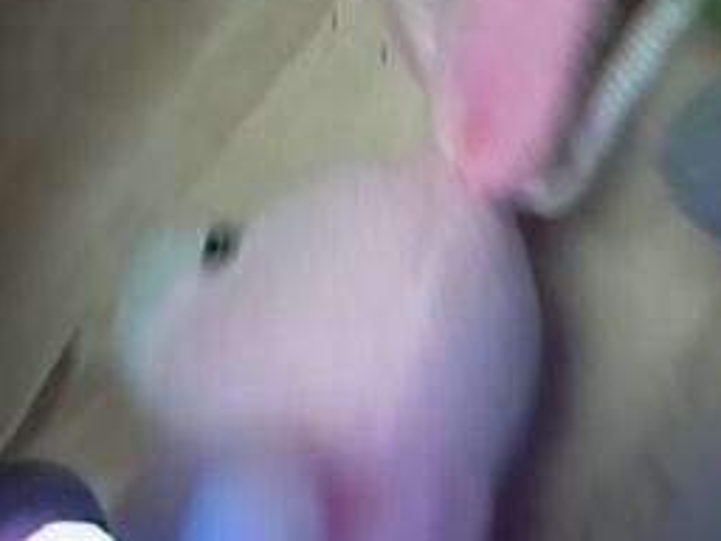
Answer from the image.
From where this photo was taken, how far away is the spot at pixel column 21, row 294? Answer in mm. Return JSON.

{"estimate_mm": 128}

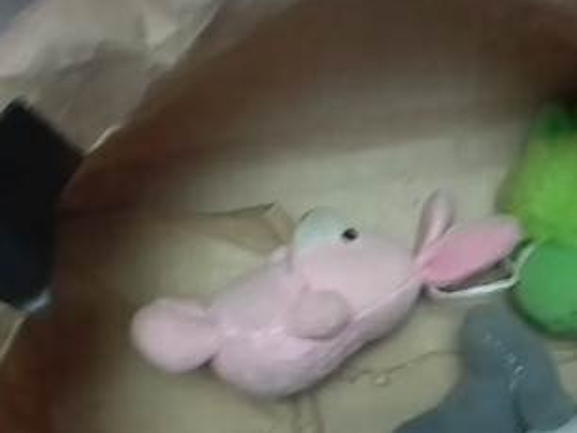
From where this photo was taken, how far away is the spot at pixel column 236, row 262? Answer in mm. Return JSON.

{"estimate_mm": 212}

